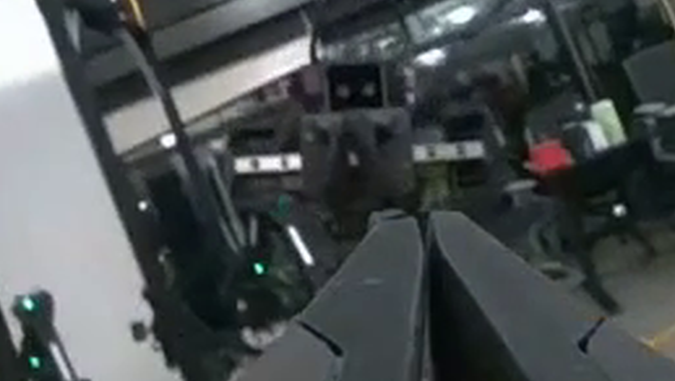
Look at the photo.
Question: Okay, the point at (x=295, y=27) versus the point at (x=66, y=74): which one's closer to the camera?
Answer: point at (x=66, y=74)

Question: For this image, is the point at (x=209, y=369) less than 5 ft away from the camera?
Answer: no

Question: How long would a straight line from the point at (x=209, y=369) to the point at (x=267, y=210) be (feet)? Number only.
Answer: 5.2

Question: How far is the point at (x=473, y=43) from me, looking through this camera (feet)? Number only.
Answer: 15.4

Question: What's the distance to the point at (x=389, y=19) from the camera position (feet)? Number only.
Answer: 15.5

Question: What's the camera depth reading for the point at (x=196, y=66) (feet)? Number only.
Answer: 15.9

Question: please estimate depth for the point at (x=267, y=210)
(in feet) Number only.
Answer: 1.8

